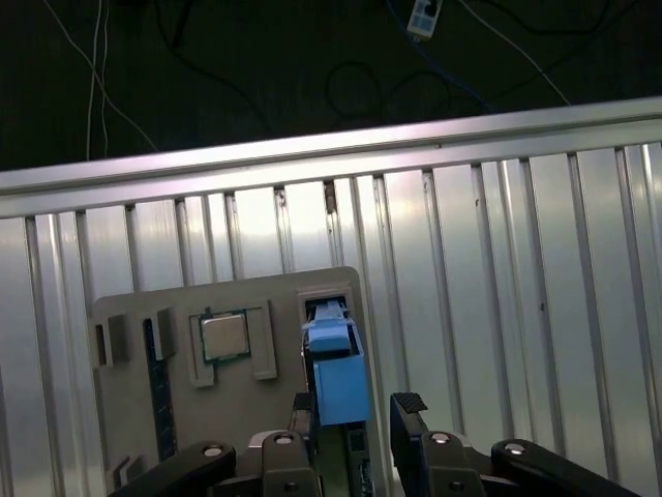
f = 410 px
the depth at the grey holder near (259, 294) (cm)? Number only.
31.8
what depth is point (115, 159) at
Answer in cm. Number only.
32.6
